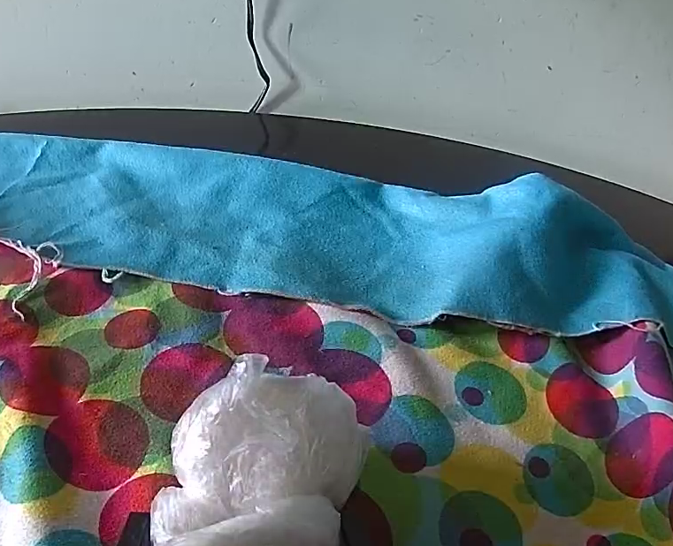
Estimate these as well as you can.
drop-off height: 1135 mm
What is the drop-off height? 1135 mm
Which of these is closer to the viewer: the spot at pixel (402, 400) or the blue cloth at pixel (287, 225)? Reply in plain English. Looks like the spot at pixel (402, 400).
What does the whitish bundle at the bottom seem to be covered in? It seems to be covered in thin, crinkled plastic.
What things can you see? There is a blue cloth, a colorful circle-patterned cloth, a white plastic-wrapped bundle, a dark curved surface and a thin black cord by a pale wall.
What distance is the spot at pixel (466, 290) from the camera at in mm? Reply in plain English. About 183 millimeters from the camera.
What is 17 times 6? 17 times 6 is 102.
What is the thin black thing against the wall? A cord or cable
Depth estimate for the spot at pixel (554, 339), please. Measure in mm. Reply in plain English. I'd estimate 182 millimeters.
